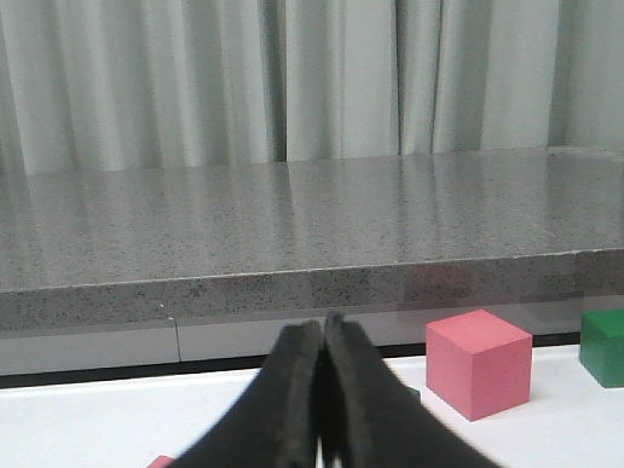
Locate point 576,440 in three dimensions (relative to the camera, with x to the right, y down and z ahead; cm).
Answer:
(19.6, 15.3, 44.2)

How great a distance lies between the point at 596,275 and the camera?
553 millimetres

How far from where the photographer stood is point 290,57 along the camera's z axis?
3.585ft

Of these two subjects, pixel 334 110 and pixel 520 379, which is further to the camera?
pixel 334 110

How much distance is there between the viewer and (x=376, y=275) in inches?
21.45

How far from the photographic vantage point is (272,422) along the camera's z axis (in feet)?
0.264

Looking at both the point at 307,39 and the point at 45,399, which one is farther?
the point at 307,39

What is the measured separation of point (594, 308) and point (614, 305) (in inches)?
0.78

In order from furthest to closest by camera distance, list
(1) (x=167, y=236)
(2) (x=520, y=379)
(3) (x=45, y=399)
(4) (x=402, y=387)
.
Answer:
(1) (x=167, y=236)
(3) (x=45, y=399)
(2) (x=520, y=379)
(4) (x=402, y=387)

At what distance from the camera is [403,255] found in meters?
0.564

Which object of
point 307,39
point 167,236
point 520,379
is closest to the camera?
point 520,379

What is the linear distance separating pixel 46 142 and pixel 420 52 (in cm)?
72.3

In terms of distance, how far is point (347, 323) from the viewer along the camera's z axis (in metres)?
0.120

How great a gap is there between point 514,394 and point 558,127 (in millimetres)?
859

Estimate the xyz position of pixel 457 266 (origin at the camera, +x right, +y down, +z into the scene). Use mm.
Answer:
(134, 30, 544)

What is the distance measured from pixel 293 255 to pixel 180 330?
128 mm

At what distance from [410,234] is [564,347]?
0.186m

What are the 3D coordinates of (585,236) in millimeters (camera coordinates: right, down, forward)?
(271, 2, 587)

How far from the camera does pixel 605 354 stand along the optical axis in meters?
0.498

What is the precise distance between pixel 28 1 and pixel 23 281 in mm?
723

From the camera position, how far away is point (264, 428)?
0.258 ft

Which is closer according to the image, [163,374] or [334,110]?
[163,374]

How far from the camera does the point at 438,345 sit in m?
0.495
